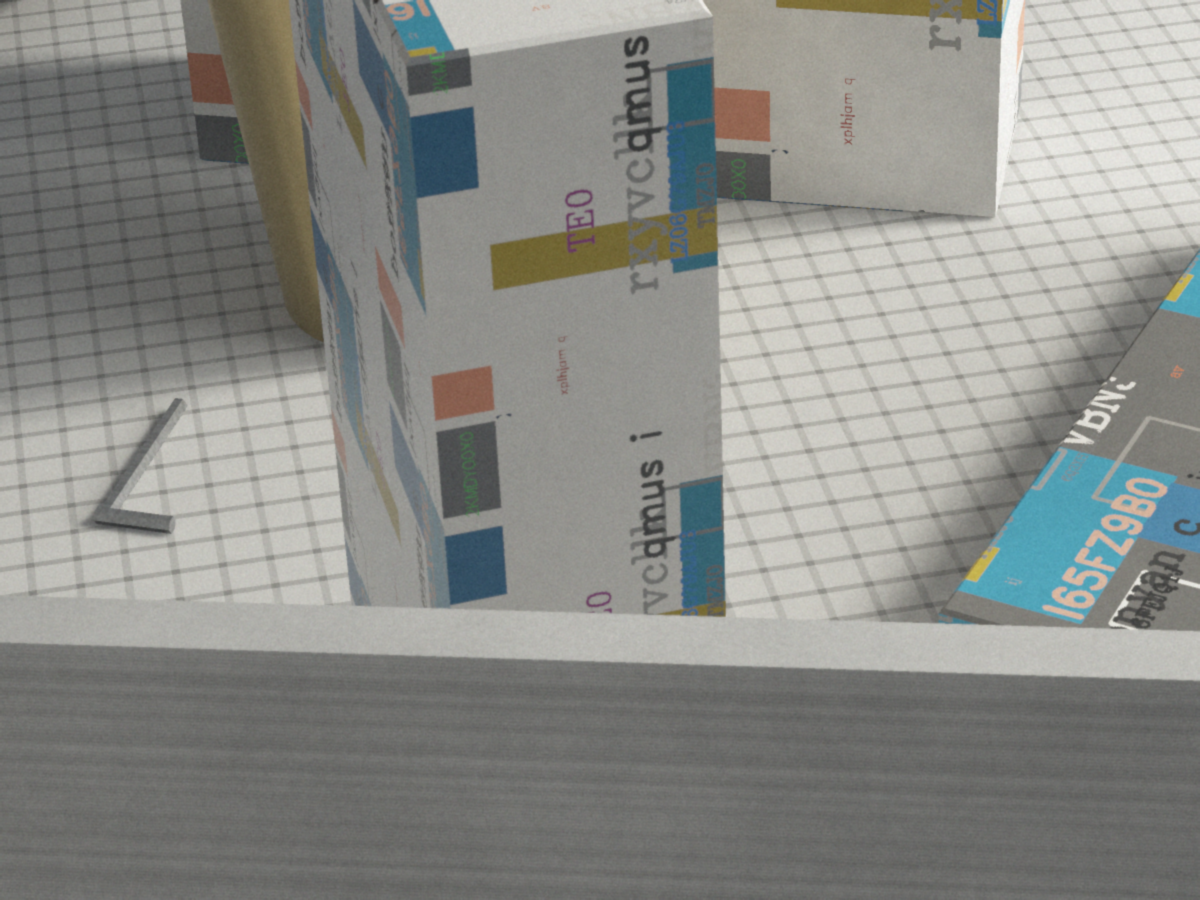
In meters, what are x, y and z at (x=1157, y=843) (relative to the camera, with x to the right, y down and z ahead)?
(0.072, 0.051, 0.421)

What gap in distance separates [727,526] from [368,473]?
134mm

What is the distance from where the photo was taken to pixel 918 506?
0.643 m

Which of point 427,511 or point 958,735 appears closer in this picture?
point 958,735

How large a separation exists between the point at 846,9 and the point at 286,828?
32.5 cm

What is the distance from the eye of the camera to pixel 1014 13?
733 millimetres

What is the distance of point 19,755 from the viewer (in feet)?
1.417

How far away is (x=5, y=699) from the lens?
42.7 centimetres

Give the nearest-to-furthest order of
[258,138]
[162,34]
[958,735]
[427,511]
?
[958,735]
[427,511]
[258,138]
[162,34]

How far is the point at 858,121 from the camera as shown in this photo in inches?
28.53

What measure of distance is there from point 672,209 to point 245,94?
0.250 metres

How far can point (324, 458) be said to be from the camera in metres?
0.665

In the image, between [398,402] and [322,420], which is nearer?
[398,402]

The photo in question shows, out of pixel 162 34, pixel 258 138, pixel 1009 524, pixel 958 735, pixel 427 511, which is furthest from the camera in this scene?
pixel 162 34

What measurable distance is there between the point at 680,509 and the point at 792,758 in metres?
0.055

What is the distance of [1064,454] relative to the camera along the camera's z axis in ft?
1.930

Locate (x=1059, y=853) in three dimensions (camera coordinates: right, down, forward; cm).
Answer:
(5.9, 5.2, 42.4)

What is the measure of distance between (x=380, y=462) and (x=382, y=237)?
5.6 centimetres

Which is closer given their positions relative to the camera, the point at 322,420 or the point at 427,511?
the point at 427,511

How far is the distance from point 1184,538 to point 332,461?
18.4 cm

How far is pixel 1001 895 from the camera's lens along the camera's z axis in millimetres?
429

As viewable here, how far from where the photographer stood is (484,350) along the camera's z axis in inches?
17.28

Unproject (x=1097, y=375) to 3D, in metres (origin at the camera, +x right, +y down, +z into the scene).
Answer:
(0.103, -0.015, 0.678)
